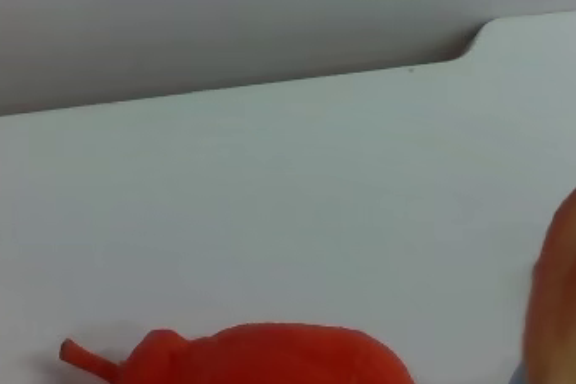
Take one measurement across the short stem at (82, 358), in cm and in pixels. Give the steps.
Real size ≈ 1.8 cm
Edge pixels: (60, 346), (117, 378)
Apparent size = sqrt((117 - 60)^2 + (378 - 346)^2) = 65 px
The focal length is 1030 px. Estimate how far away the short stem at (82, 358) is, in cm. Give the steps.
Distance from the camera = focal length * real size / apparent size = 1030 * 1.8 / 65 = 28.5 cm
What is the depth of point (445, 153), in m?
0.44
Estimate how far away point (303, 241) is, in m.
0.38
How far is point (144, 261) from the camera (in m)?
0.34
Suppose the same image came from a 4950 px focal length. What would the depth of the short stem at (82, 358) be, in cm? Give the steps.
Distance from the camera = focal length * real size / apparent size = 4950 * 1.8 / 65 = 137.1 cm
